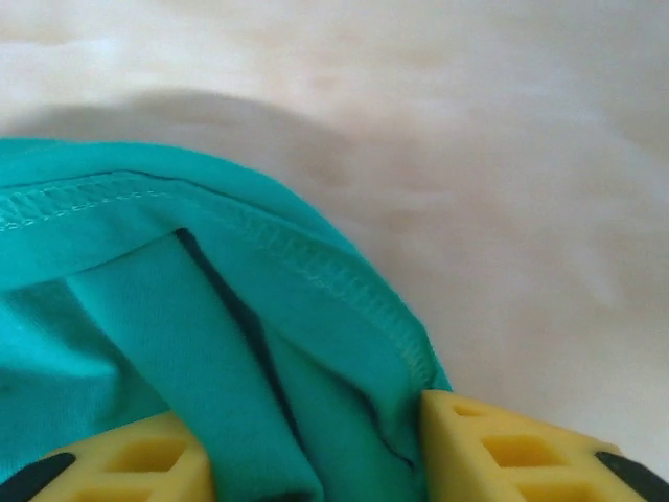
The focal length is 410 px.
Q: the depth at the surface at <440, 261>? [millimetres]
A: Depth: 94 mm.
Q: Estimate the true distance between the surface at <86, 307> and the surface at <92, 409>. [millimetres]
A: It's about 25 mm.
Q: Let me know the depth of the surface at <464, 272>. [millimetres]
A: About 95 mm.
Q: What's the distance from my viewpoint to the surface at <508, 354>? [millimetres]
A: Approximately 96 mm.
Q: Which is farther from the spot the photo was taken from, the surface at <624, 144> or the surface at <86, 307>?
A: I think the surface at <624, 144>.
Q: Where along the depth axis is the surface at <92, 409>, counting from the camera? [millimetres]
A: 83 mm, roughly.
Q: From the camera's point of view, is the surface at <68, 295> more than 40 mm away? Reply YES or NO.
A: YES
Q: Find the distance between the surface at <464, 272> and the surface at <624, 144>. [millimetres]
A: My estimate is 48 mm.
